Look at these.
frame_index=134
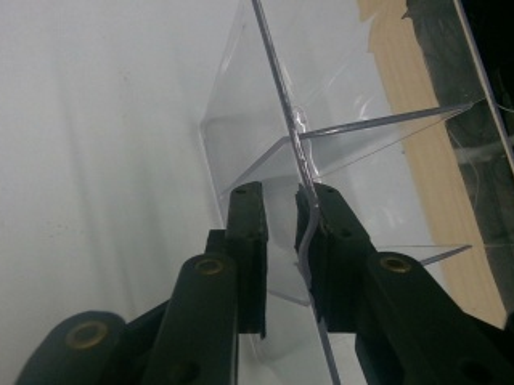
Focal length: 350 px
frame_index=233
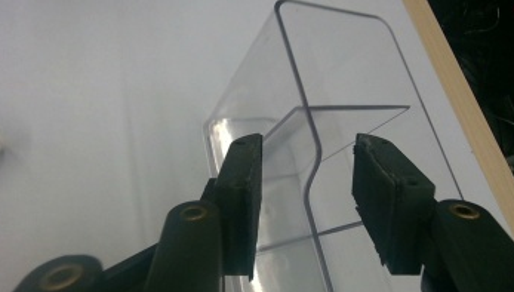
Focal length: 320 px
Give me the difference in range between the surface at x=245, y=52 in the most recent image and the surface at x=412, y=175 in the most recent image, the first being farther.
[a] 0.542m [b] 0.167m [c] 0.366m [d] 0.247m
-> b
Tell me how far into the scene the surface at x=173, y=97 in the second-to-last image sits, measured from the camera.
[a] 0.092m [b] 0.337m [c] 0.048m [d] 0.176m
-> d
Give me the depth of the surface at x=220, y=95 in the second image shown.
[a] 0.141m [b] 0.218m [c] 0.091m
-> b
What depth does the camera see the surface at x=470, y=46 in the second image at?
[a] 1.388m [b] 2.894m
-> a
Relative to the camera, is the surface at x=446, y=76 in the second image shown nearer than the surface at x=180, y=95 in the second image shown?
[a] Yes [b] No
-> b
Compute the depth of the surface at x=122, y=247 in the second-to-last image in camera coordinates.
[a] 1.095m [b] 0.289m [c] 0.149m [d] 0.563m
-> c
